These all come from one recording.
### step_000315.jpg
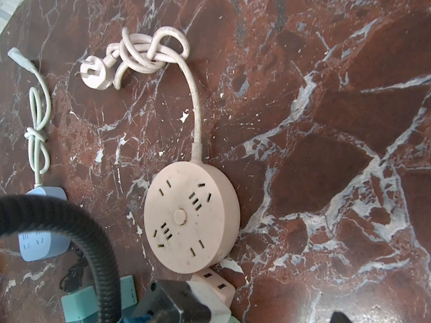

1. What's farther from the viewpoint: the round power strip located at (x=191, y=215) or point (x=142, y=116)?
Point (x=142, y=116) is farther.
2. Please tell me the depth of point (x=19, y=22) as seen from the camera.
About 0.546 m.
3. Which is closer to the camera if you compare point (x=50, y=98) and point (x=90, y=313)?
Point (x=90, y=313) is closer to the camera.
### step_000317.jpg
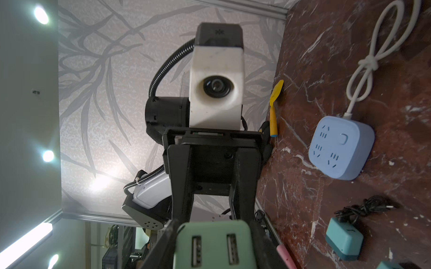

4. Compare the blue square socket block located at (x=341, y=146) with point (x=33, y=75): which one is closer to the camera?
The closer one is the blue square socket block located at (x=341, y=146).
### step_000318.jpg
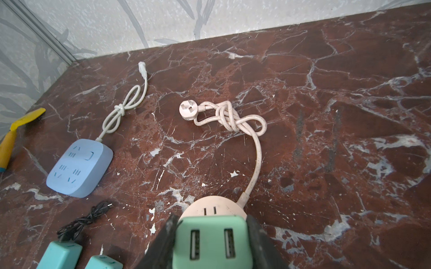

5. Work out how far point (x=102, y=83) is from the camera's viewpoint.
About 0.479 m.
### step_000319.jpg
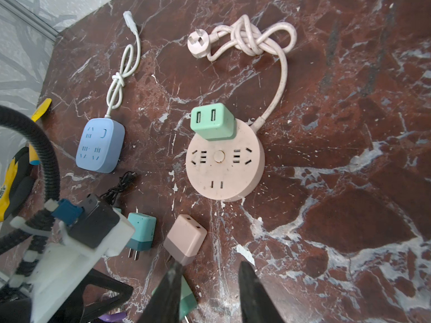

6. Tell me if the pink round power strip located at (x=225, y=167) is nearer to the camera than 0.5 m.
yes
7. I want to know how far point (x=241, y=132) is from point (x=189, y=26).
It's about 0.256 m.
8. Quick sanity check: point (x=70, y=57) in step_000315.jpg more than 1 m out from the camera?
no
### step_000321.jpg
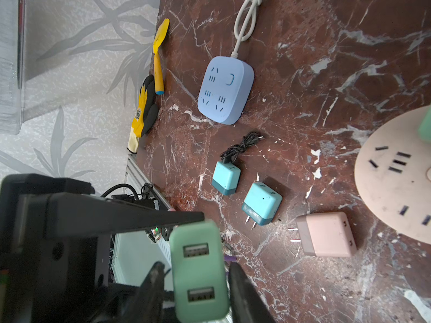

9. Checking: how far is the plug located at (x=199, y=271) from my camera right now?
Roughly 0.086 m.
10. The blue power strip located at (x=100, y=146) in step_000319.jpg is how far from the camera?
It's roughly 0.343 m from the lens.
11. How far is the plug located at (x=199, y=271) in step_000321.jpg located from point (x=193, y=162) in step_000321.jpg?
Roughly 0.347 m in a straight line.
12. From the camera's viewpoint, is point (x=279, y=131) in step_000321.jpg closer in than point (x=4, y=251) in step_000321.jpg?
no
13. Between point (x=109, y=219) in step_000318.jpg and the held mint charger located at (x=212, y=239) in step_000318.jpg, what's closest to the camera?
The held mint charger located at (x=212, y=239) in step_000318.jpg is in front.
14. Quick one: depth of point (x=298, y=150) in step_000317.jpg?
Point (x=298, y=150) in step_000317.jpg sits about 0.437 m away.
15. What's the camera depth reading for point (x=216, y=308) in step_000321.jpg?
Estimated at 0.083 m.
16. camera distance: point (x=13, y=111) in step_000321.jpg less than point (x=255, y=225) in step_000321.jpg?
no
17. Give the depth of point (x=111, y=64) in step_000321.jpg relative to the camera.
Around 0.612 m.
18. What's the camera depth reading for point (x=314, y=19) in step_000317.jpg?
0.456 m, roughly.
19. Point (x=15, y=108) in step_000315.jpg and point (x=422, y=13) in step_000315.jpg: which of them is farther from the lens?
Point (x=15, y=108) in step_000315.jpg is further away.
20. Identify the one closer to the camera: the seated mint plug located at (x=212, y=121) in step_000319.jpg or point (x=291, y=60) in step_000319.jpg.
The seated mint plug located at (x=212, y=121) in step_000319.jpg is nearer the lens.
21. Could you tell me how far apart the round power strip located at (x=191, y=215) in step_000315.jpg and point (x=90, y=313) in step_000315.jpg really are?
0.218 m or so.
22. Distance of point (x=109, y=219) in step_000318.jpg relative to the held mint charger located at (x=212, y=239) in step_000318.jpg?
About 0.246 m apart.
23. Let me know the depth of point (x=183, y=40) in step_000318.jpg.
It's 0.524 m away.
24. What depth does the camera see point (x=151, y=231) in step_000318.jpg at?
0.223 m or so.
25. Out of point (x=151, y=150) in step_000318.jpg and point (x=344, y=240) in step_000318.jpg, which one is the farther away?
Point (x=151, y=150) in step_000318.jpg is further away.
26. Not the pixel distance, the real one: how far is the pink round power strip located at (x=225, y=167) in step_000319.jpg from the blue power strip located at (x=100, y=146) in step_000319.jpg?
About 0.255 m apart.
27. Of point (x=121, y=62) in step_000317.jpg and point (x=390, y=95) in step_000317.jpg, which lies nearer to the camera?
It's point (x=390, y=95) in step_000317.jpg.
